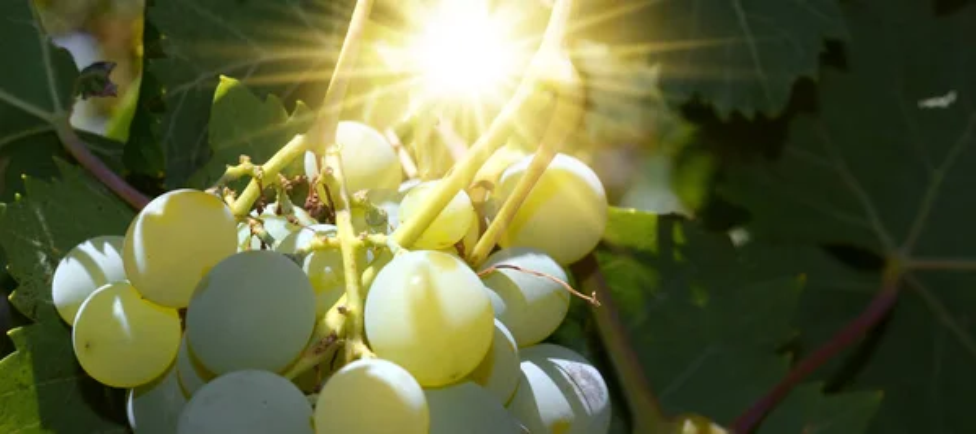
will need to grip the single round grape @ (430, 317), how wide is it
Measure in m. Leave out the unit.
0.018
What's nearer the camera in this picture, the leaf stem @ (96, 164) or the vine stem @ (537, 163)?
vine stem
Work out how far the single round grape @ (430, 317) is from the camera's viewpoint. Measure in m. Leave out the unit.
0.198
